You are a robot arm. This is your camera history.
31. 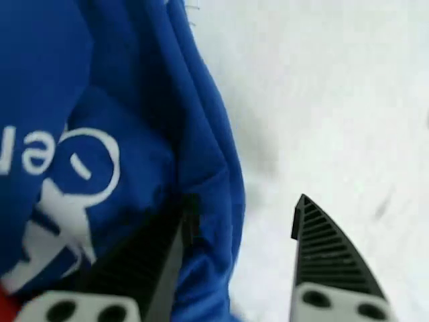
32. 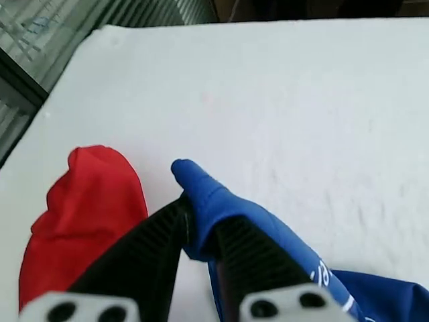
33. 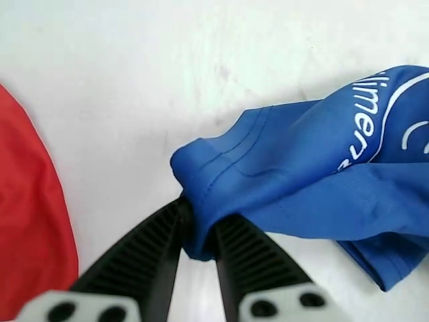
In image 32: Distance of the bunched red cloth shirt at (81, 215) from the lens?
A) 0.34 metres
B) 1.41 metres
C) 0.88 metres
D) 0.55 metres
A)
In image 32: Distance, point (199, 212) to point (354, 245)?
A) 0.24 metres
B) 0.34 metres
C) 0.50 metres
A)
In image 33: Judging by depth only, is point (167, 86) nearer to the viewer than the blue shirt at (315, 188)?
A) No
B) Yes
A)
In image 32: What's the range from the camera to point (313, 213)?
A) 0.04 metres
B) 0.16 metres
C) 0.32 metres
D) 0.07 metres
C)
